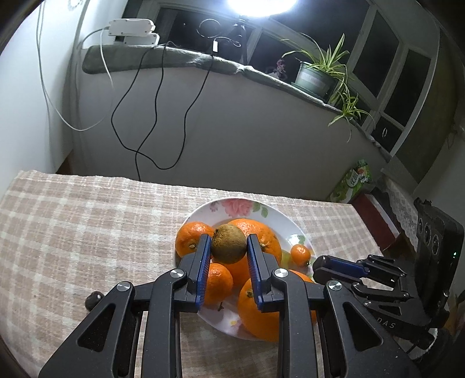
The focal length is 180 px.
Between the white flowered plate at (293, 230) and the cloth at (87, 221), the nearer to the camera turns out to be the cloth.
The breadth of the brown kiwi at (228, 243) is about 0.9 inches.
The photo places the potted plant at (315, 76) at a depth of 18.7 inches.
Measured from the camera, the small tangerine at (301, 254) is 7.7 inches away.
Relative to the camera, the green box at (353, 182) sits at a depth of 29.6 inches.
